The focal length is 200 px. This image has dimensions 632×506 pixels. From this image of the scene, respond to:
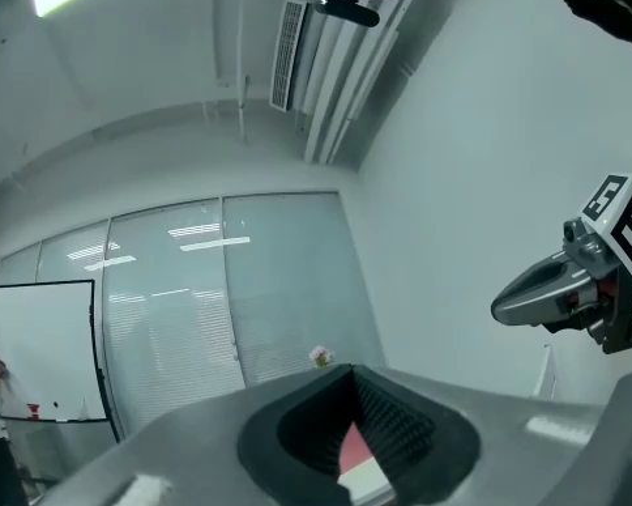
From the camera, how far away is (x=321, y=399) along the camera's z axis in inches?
3.06

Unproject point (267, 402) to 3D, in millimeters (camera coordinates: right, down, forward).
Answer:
(-20, 56, 64)

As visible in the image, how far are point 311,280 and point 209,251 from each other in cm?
79.6

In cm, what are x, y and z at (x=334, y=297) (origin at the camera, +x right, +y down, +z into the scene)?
(13.9, 33.8, 146.7)

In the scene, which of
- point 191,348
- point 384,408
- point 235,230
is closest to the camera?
point 384,408

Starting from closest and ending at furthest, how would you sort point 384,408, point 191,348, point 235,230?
point 384,408 → point 191,348 → point 235,230

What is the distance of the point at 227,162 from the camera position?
5.511 feet

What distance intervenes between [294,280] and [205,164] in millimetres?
1319

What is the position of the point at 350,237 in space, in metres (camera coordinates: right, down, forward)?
(0.290, -0.135, 1.646)

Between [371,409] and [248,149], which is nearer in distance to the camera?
[371,409]

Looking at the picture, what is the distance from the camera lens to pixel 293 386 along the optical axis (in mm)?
80

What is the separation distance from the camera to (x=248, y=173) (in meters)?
1.679

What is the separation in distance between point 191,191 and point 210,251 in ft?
1.883

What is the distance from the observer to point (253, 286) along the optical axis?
4.599 feet

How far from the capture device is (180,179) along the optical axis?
156.2 cm

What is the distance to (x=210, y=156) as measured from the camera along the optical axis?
167.7cm

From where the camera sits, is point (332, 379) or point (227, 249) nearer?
point (332, 379)

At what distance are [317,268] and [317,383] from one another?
1431 mm

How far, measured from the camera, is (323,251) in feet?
5.125

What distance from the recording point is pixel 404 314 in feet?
4.238

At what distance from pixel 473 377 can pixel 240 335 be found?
148.0 centimetres

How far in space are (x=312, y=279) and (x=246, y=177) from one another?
3.451 feet

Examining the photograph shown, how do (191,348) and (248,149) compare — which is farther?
(248,149)
